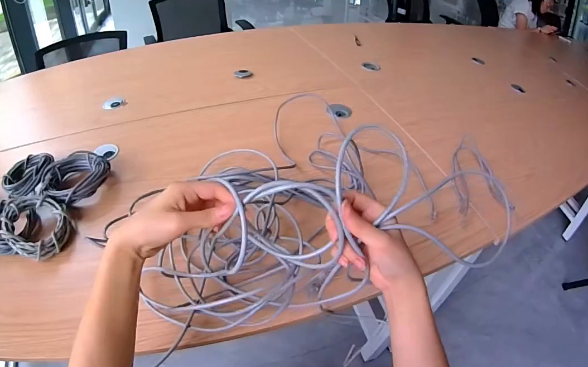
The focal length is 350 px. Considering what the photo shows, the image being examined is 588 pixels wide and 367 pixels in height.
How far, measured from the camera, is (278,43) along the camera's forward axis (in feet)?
4.007

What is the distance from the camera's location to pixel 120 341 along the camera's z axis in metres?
0.280

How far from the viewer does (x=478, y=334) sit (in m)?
1.104

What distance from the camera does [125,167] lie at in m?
0.672

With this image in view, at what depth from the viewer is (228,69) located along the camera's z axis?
105.0 cm

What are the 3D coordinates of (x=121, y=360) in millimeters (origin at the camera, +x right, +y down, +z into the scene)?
(-163, 182, 279)

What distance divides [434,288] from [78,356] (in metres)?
0.764

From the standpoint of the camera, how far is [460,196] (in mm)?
646

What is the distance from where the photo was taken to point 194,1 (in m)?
1.766

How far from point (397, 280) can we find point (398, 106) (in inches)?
28.11

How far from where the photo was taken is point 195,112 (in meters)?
0.842

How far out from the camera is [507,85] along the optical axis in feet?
3.966

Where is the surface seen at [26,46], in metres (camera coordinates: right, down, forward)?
(-1.697, -0.887, 1.591)

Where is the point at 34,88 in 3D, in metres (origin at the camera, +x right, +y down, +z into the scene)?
(-0.946, -0.346, 0.969)

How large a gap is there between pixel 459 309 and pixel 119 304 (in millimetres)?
1354

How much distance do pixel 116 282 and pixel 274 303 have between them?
0.197m
